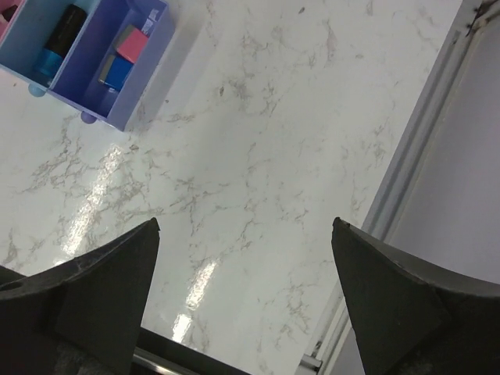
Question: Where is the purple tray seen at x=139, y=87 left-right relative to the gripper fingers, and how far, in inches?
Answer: Best guess: 5.7 inches to the left.

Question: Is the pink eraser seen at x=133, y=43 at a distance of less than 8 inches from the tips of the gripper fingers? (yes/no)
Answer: No

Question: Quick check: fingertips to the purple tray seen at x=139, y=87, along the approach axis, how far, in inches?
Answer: Looks like 11.7 inches.

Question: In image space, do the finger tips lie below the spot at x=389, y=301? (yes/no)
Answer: No.

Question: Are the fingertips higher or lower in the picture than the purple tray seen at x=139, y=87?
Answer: In the picture, the fingertips appear lower than the purple tray seen at x=139, y=87.

